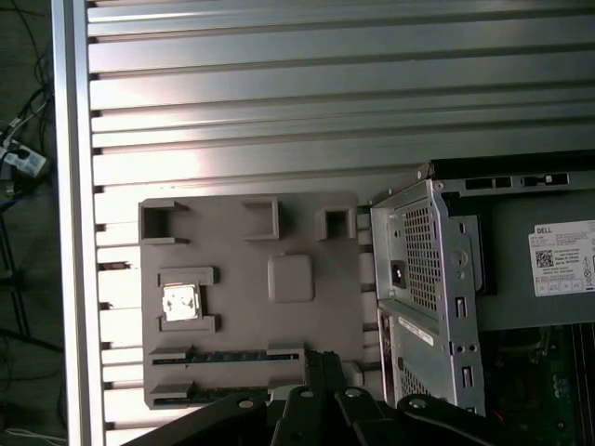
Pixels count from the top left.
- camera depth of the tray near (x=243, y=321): 36.5 cm
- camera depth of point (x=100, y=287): 37.1 cm
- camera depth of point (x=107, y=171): 37.8 cm
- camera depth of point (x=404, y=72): 38.7 cm
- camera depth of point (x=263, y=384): 36.1 cm
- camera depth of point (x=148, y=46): 38.5 cm
